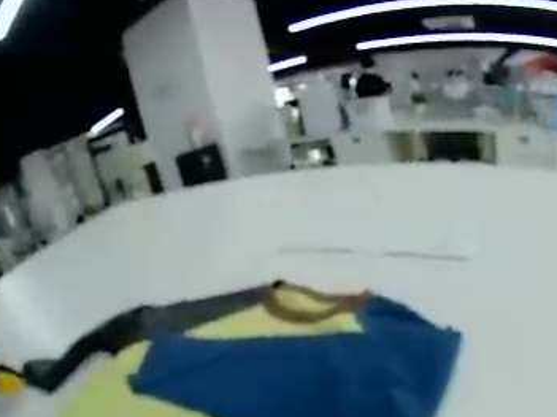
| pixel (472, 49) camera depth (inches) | 202.5 |
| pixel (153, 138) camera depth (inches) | 126.4 |
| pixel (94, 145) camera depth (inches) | 222.1 |
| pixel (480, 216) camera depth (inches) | 20.1 |
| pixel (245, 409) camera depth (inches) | 9.0 |
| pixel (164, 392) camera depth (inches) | 10.7 |
